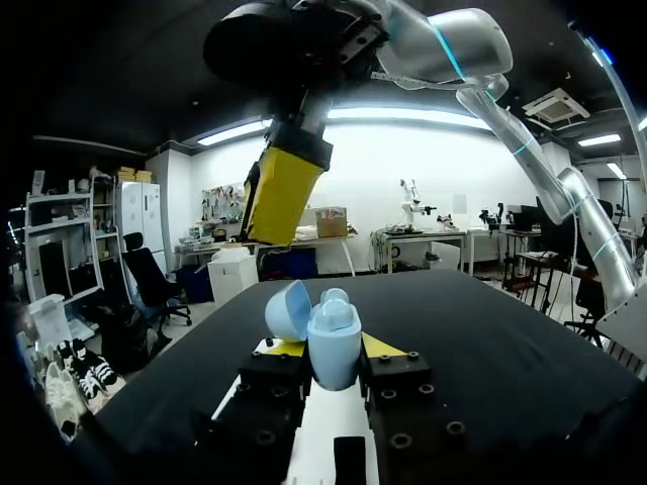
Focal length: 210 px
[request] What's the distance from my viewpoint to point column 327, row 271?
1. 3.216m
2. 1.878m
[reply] 1
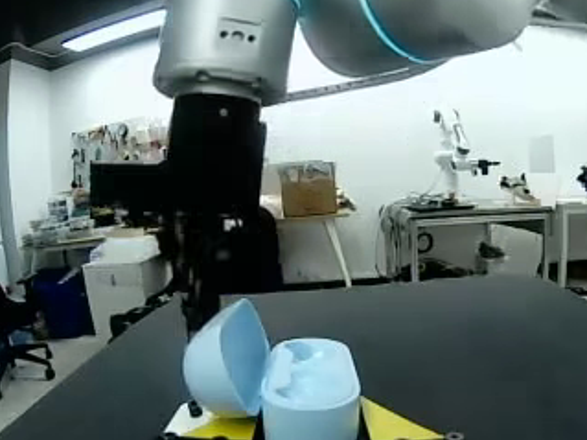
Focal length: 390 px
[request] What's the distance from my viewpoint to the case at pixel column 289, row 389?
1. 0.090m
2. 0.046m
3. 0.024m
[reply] 1
